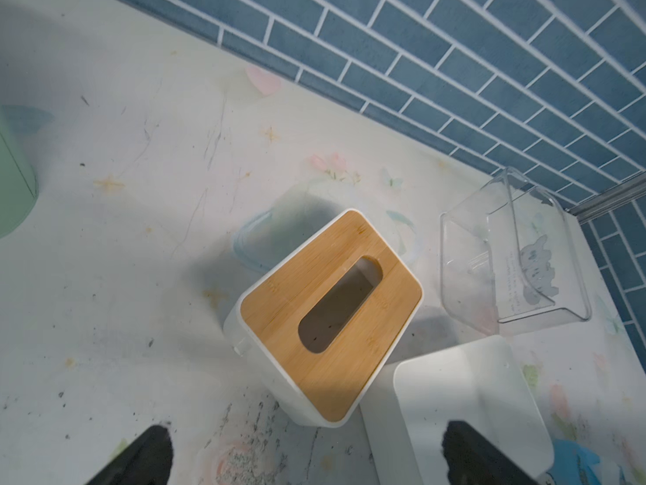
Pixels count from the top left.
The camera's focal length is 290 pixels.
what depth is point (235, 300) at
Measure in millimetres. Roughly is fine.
271 mm
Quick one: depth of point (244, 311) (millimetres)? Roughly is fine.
213 mm
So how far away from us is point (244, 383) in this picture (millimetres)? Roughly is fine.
244 mm
